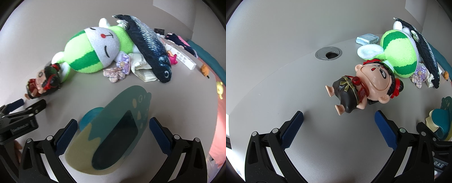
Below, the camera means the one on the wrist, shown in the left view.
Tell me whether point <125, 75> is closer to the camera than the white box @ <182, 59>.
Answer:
yes
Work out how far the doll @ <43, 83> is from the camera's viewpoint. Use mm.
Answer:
120
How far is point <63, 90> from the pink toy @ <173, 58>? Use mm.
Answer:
276
